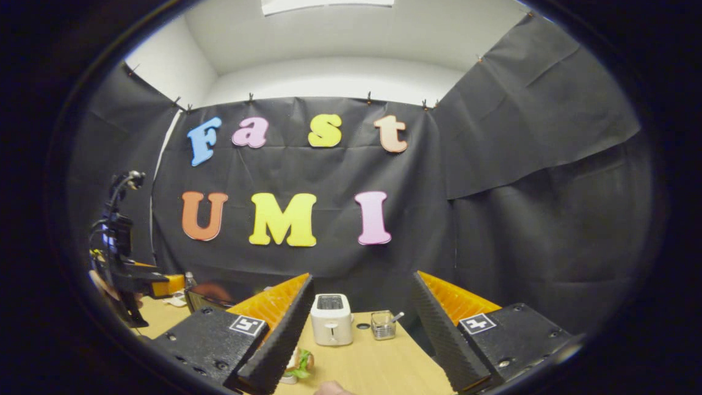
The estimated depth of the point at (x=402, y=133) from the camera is 42.8 inches.
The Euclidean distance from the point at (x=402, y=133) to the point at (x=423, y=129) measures 5.4 inches.
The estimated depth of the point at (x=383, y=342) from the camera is 20.0 inches.
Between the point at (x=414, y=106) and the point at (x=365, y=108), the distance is 13.4 inches.
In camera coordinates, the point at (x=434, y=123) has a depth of 43.3 inches.
